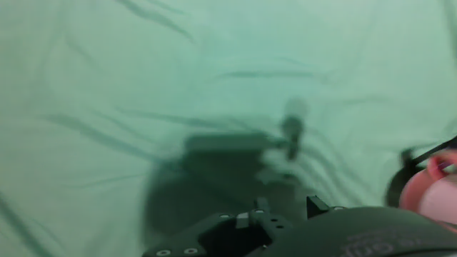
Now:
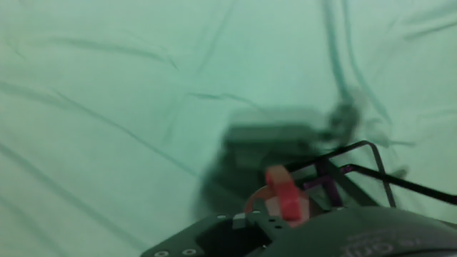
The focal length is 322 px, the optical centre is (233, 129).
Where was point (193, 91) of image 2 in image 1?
[339, 99]
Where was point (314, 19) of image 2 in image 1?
[435, 24]
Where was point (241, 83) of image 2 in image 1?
[380, 87]
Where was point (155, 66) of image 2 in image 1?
[306, 84]
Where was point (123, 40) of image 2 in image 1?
[279, 66]
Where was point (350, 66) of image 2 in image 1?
out of view
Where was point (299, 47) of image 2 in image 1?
[425, 49]
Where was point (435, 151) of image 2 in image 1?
out of view
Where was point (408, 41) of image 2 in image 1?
out of view
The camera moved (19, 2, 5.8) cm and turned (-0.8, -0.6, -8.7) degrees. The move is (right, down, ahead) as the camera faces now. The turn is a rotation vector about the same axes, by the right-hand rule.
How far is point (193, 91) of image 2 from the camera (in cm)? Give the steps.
In image 1: (339, 99)
Lens distortion: small
With the camera's turn undone = (339, 99) rotated by (0.8, 0.6, 8.7) degrees = (347, 111)
Disparity in x = 347 - 193 = 154 px
Pixels from centre = 347 - 233 = 114 px
Depth = (focal length · move right - pixels from centre · move ahead) / disparity = (322 · 19 - 114 · 5.8) / 154 = (6118 - 661.2) / 154 = 5456.8 / 154 = 35.4 cm
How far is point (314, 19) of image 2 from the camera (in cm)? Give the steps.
In image 1: (435, 24)
Lens distortion: small
With the camera's turn undone = (435, 24) rotated by (0.8, 0.6, 8.7) degrees = (455, 51)
Disparity in x = 455 - 314 = 141 px
Pixels from centre = 455 - 233 = 222 px
Depth = (focal length · move right - pixels from centre · move ahead) / disparity = (322 · 19 - 222 · 5.8) / 141 = (6118 - 1287.6) / 141 = 4830.4 / 141 = 34.3 cm
